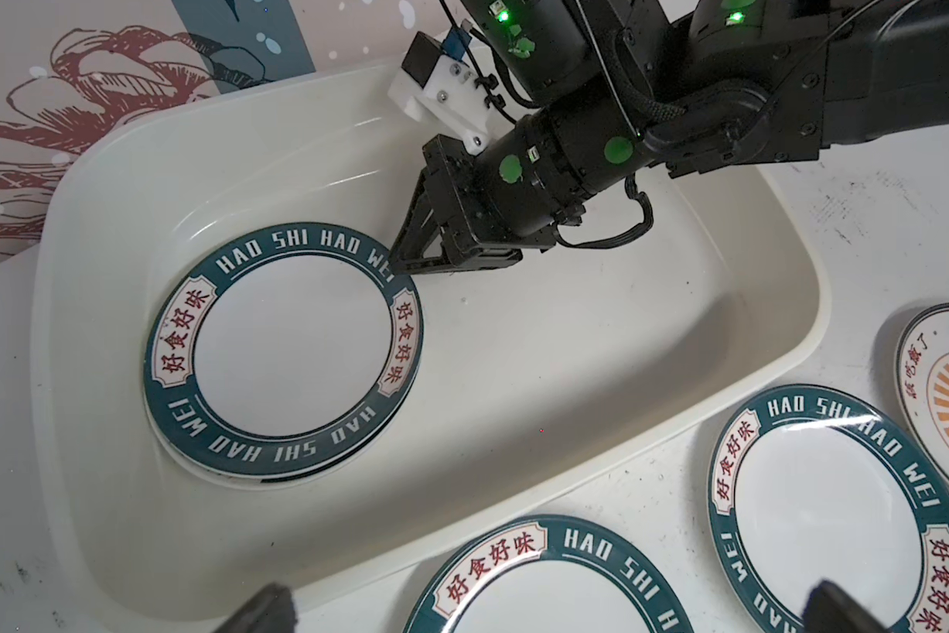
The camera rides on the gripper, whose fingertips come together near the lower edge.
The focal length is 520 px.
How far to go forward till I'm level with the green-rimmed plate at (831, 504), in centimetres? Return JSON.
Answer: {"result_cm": 21.0}
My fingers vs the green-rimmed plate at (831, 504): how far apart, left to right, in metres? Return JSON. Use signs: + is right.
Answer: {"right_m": 0.206}
